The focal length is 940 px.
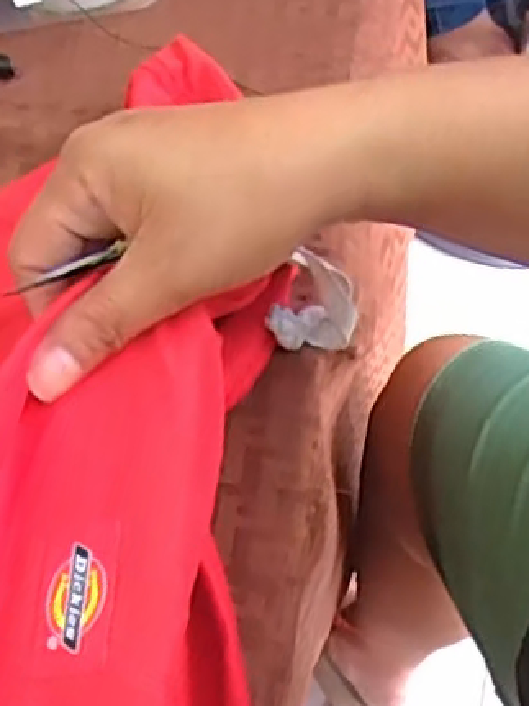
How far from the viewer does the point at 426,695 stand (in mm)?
917

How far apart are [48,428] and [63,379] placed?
16 mm

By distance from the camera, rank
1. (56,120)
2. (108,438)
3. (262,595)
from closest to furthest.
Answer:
(108,438), (262,595), (56,120)

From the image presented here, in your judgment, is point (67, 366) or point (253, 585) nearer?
point (67, 366)

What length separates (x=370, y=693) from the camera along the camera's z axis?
2.811 ft

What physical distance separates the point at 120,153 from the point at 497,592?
1.096ft

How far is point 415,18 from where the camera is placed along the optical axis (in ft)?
1.802

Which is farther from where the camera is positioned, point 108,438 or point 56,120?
point 56,120

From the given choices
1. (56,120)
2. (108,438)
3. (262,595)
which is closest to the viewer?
(108,438)

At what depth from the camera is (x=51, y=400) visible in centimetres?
27.9

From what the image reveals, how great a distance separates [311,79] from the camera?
44.9cm

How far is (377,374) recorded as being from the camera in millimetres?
710

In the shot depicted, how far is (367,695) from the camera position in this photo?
864 millimetres

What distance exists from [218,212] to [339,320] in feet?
0.313

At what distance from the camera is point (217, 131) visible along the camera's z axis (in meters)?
0.277

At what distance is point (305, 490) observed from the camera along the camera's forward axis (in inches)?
13.07

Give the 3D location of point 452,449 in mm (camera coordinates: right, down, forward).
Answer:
(105, 54, 523)

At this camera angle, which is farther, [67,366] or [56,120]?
[56,120]

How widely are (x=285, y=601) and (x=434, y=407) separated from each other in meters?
0.253

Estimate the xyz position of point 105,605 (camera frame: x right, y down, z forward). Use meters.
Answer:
(-0.040, 0.064, 0.236)

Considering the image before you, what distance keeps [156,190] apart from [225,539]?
0.124m

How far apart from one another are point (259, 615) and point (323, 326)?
0.362 ft

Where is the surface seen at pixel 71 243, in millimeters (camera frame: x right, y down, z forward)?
(-59, -34, 288)
